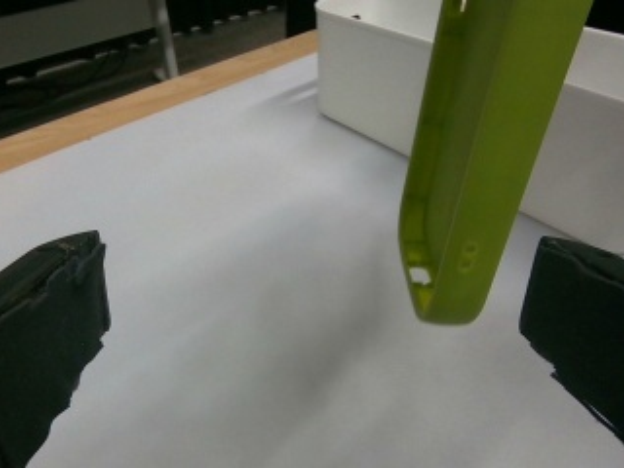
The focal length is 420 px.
Tell me the distance from the viewpoint to the spot at (453,275).
[A] 8.0 centimetres
[B] 11.4 centimetres
B
What distance is the spot at (98,75) from the camera at?
[A] 185.2 centimetres
[B] 315.9 centimetres
A
Is the spot at (420,69) set back farther from the camera than the white rectangular bin near (603,147)?
[A] Yes
[B] No
A
I'd like to know how much farther the spot at (519,215) is than the spot at (465,244) from where the camera is.
[A] 11.6 centimetres
[B] 33.6 centimetres
[C] 19.7 centimetres
[D] 6.8 centimetres
C
How far does the spot at (16,137) lie from the point of view of this shot?
[A] 39.6 centimetres
[B] 18.7 centimetres
A
what depth is the spot at (73,108) at
[A] 46.7 centimetres
[B] 87.4 centimetres
[C] 163.5 centimetres
[D] 305.9 centimetres
C
